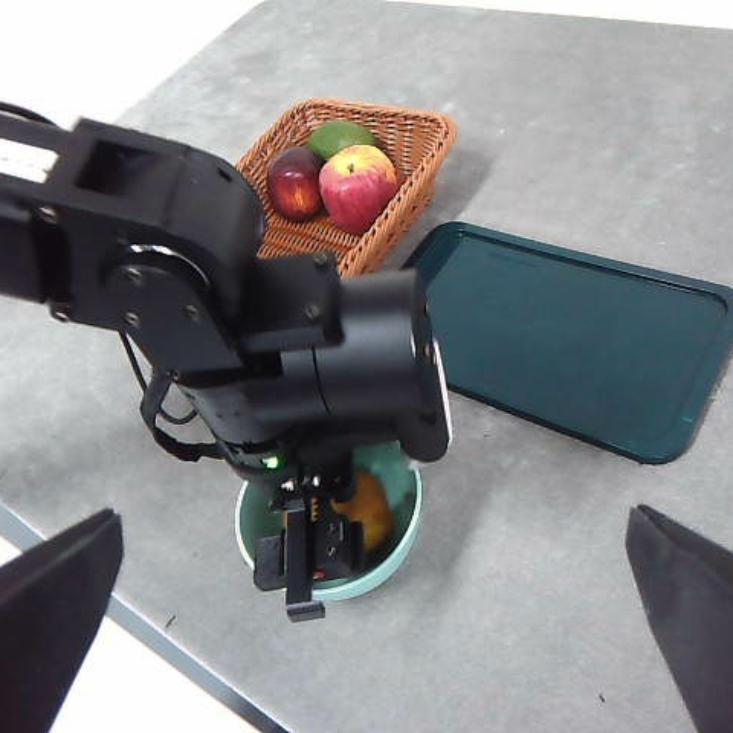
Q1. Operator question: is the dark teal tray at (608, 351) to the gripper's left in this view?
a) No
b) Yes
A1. a)

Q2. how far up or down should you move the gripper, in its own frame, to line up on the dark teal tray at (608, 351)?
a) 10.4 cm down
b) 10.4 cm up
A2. a)

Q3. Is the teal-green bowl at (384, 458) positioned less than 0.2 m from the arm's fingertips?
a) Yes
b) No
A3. b)

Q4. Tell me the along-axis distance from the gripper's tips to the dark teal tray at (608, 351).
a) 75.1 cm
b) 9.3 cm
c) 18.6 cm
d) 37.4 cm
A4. d)

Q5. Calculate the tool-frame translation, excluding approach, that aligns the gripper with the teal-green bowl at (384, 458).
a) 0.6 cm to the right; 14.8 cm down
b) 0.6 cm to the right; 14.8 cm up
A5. a)

